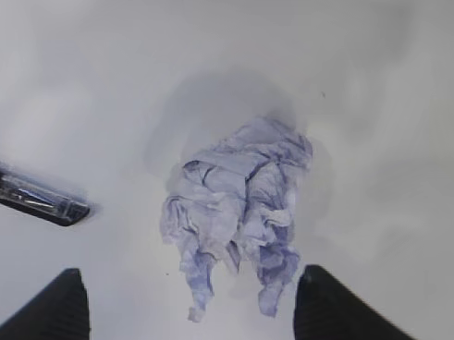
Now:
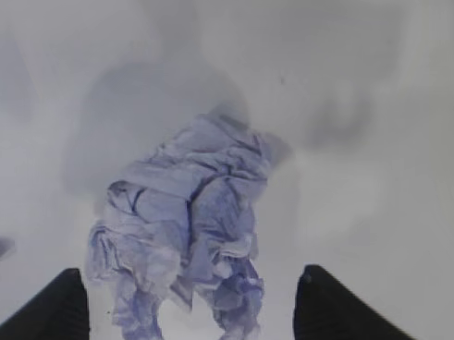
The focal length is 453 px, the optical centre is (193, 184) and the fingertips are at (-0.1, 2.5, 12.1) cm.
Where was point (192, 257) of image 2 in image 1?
[248, 220]
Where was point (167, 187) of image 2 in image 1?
[231, 166]
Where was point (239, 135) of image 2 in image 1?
[288, 134]
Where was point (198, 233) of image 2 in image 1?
[252, 203]
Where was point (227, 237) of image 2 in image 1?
[275, 208]
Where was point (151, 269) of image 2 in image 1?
[214, 228]
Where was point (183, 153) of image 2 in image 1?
[242, 145]
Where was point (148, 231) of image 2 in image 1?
[214, 199]
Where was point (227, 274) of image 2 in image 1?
[272, 239]
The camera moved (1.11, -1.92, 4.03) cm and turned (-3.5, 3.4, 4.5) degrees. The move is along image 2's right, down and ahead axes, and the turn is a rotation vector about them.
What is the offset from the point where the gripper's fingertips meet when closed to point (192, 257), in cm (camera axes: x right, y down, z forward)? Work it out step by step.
Match in image 1: (248, 220)
Lens distortion: small
Without the rotation = (248, 220) rotated by (3.5, -3.4, -4.5) degrees = (222, 189)
Disparity in y = 189 - 257 = -68 px
Pixels from centre = 189 - 184 = 5 px
Depth = (focal length × move down - pixels from centre × move ahead) / disparity = (453 × (-1.92) - 5 × 4.03) / (-68) = (-869.76 - 20.15) / (-68) = -889.91 / (-68) = 13.1 cm
Right of the camera = (x - centre x) × depth / focal length = (192 - 193) × 13.1 / 453 = 0.0 cm
Down from the camera = (y - centre y) × depth / focal length = (257 - 184) × 13.1 / 453 = 2.1 cm
Offset = (right, down, depth) - fingertips = (0.0, 2.1, 13.1) - (-0.1, 2.5, 12.1) = (0.1, -0.4, 1.0) cm
Is that point where the fingertips would close? maybe
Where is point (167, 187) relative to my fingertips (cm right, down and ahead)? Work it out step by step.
Match in image 1: (231, 166)
Lens distortion: small
Without the rotation = (231, 166) rotated by (3.5, -3.4, -4.5) degrees = (202, 136)
Disparity in y = 136 - 187 = -51 px
Pixels from centre = 136 - 184 = -48 px
Depth = (focal length × move down - pixels from centre × move ahead) / disparity = (453 × (-1.92) - (-48) × 4.03) / (-51) = (-869.76 - (-193.44)) / (-51) = -676.32 / (-51) = 13.3 cm
Right of the camera = (x - centre x) × depth / focal length = (167 - 193) × 13.3 / 453 = -0.8 cm
Down from the camera = (y - centre y) × depth / focal length = (187 - 184) × 13.3 / 453 = 0.1 cm
Offset = (right, down, depth) - fingertips = (-0.8, 0.1, 13.3) - (-0.1, 2.5, 12.1) = (-0.7, -2.4, 1.2) cm
Is that point where the fingertips would close? no
